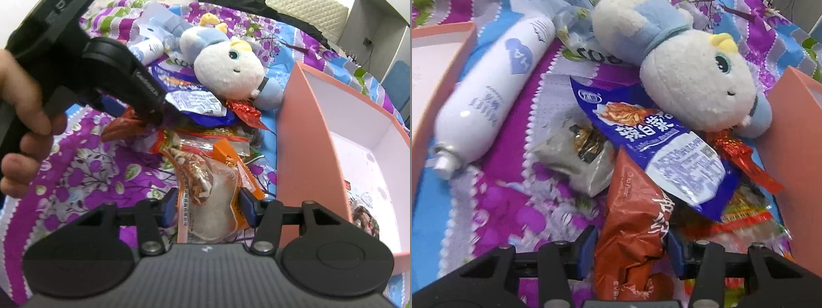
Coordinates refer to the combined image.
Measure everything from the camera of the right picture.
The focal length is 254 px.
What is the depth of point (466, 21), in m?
0.32
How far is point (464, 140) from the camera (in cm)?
16.8
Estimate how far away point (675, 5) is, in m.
0.36
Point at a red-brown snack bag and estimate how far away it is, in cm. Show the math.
Pixel: (633, 230)
Endpoints: (603, 225), (668, 225)
Apparent size = 668 - 603 = 65 px
Actual size: about 3.8 cm
Depth = focal length * actual size / apparent size = 254 * 3.8 / 65 = 14.8 cm
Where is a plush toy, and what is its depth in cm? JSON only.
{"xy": [686, 71], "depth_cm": 23.0}
